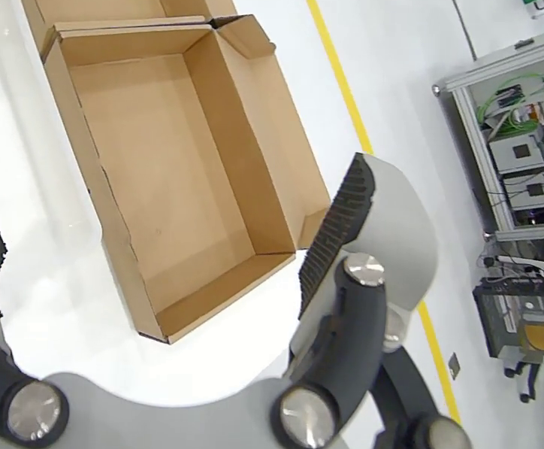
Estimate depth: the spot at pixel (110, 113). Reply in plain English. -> The photo places the spot at pixel (110, 113) at a depth of 38.7 cm.
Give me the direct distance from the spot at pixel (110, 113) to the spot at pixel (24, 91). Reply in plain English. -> From the spot at pixel (110, 113) to the spot at pixel (24, 91) it is 9.8 cm.
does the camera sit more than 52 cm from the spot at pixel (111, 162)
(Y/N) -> N
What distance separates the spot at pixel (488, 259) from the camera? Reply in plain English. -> The camera sees the spot at pixel (488, 259) at a depth of 312.4 cm.
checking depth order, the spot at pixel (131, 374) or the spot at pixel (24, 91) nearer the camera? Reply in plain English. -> Comparing the spot at pixel (131, 374) and the spot at pixel (24, 91), the smaller distance from the camera belongs to the spot at pixel (24, 91).
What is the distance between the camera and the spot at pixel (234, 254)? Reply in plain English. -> The spot at pixel (234, 254) sits 50.8 cm from the camera.
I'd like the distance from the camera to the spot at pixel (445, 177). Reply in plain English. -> From the viewpoint of this photo, the spot at pixel (445, 177) is 281.6 cm away.
